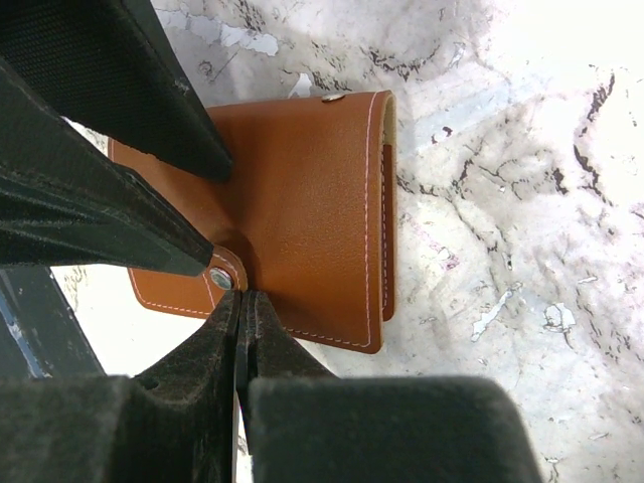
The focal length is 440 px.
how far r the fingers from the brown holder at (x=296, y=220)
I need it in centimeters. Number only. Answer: 3.3
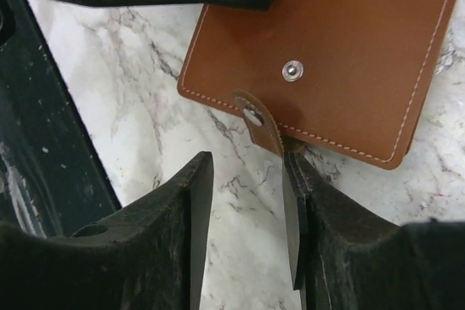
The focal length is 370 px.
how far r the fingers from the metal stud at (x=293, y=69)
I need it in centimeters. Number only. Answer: 4.2
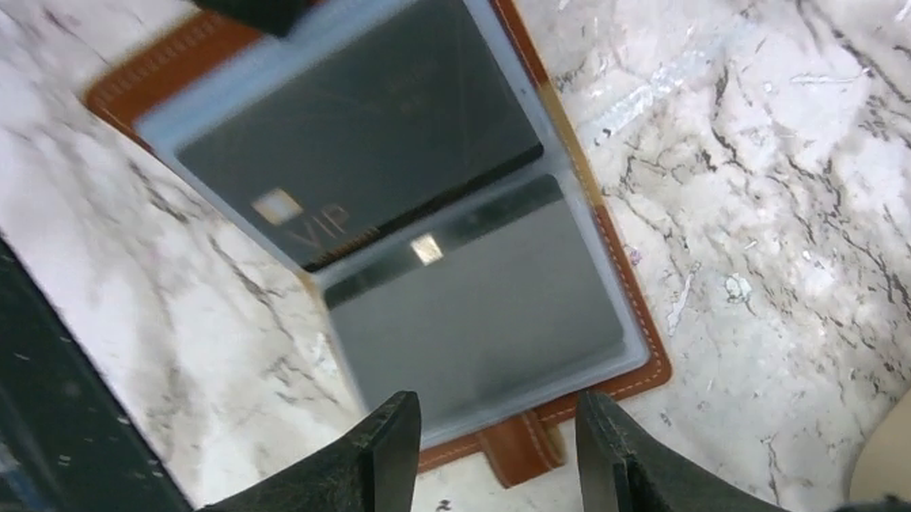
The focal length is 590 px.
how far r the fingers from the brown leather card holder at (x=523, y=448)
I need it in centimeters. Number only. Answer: 4.4
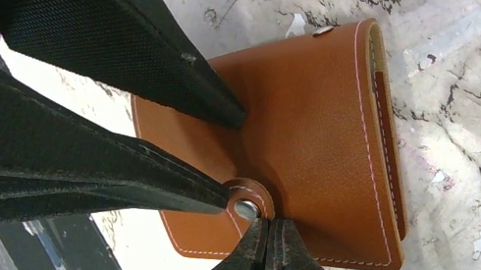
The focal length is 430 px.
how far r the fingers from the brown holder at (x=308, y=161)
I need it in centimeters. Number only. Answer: 2.8
